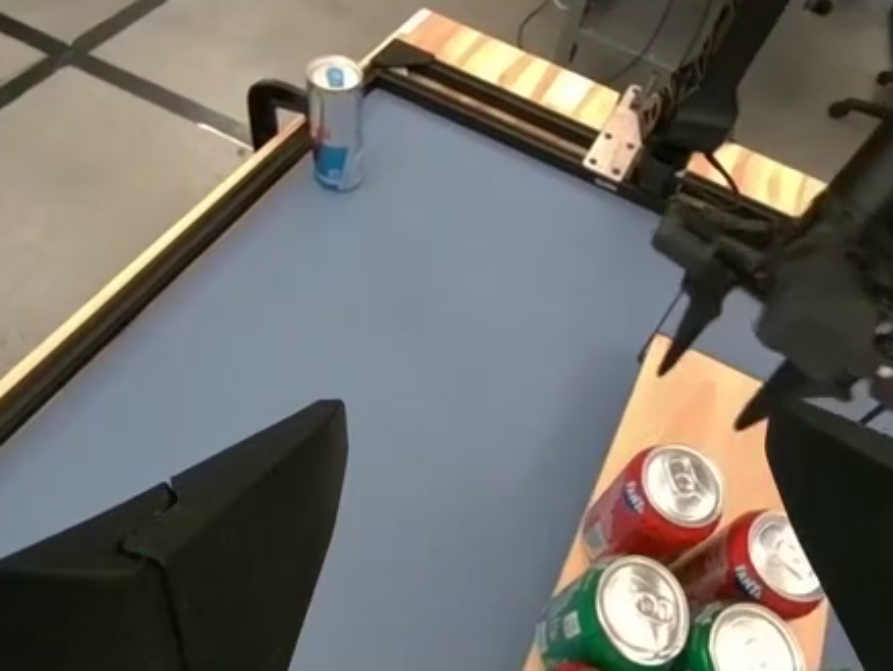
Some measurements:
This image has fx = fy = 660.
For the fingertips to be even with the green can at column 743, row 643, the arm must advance 7.1 inches.
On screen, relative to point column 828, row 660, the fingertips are higher.
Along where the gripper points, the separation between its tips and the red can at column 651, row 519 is 9.2 inches.
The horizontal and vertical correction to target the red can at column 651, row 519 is 3.2 inches right and 7.6 inches down.
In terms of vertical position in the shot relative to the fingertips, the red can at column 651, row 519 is further down.
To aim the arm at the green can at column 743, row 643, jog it 4.9 inches right and 9.3 inches down.
